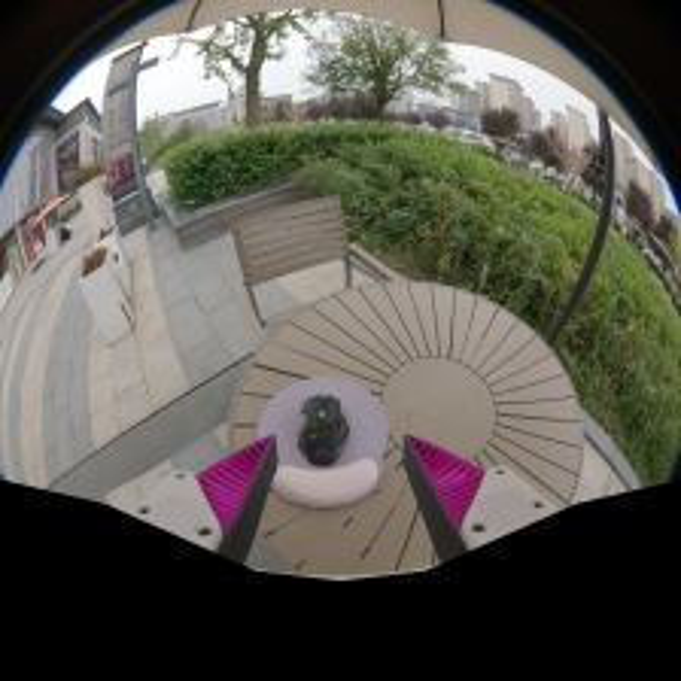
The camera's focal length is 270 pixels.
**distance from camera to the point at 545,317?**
137.5 cm

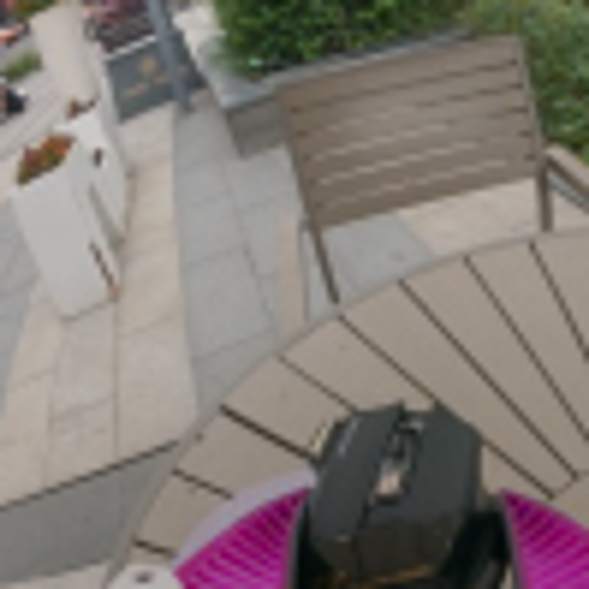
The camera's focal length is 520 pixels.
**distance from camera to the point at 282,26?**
298.2 cm

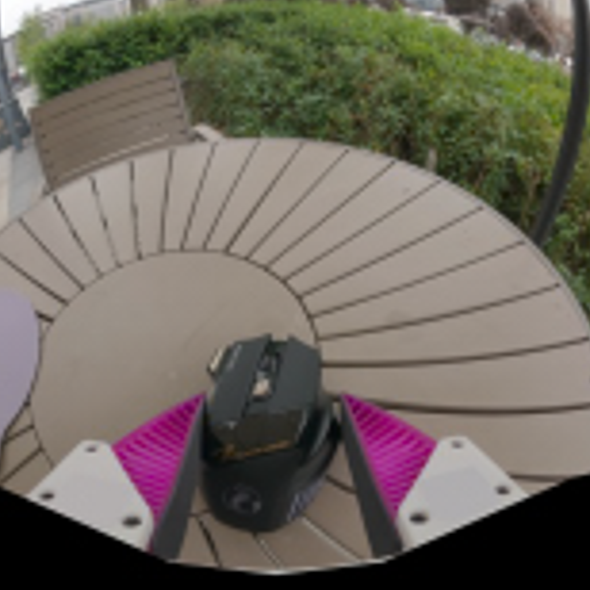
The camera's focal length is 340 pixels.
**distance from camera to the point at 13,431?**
18.0 cm

